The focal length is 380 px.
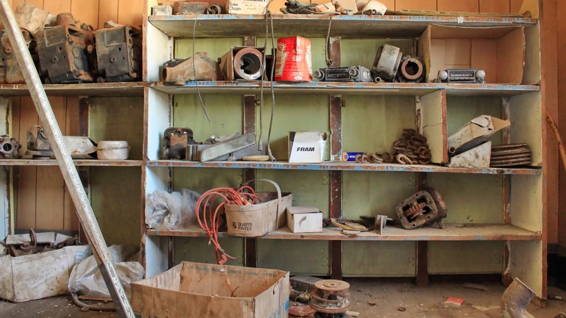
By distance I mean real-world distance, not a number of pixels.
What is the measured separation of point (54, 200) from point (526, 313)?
131 inches

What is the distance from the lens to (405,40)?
9.39ft

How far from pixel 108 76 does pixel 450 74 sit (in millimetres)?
2312

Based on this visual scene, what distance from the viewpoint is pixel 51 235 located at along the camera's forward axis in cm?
291

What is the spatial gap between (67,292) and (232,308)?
1.55 meters

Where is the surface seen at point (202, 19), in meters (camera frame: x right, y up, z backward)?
(-0.53, 0.93, -2.52)

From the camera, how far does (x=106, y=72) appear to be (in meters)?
2.59

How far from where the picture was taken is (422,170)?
2412mm

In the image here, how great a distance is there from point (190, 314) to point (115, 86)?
160cm

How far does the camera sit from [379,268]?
289 centimetres

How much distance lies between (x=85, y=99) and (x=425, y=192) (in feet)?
8.77

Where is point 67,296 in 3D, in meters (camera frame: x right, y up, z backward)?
(-1.47, -0.94, -2.58)

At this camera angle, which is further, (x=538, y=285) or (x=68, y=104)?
(x=68, y=104)

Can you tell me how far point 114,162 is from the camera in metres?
2.58

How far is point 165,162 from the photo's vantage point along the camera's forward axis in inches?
99.7

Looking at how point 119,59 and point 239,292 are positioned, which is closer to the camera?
point 239,292

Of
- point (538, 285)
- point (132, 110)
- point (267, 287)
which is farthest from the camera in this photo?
point (132, 110)

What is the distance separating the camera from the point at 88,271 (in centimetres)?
256

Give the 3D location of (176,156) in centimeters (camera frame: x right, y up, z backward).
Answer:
(-75, 2, -267)

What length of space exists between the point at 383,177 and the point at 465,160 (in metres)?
0.62

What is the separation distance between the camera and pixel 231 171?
9.57 ft

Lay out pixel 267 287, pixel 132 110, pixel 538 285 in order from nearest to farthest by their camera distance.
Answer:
1. pixel 267 287
2. pixel 538 285
3. pixel 132 110

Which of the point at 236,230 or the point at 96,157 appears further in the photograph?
the point at 96,157
